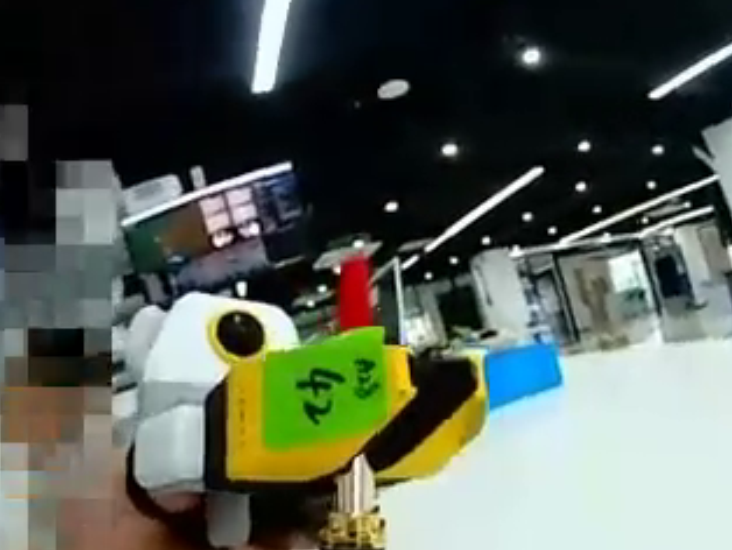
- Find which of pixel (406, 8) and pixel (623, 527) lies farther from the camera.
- pixel (406, 8)
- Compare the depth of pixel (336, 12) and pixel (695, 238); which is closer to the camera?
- pixel (336, 12)
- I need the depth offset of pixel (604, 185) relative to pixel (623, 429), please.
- 17ft
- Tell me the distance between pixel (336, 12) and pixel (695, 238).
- 16ft
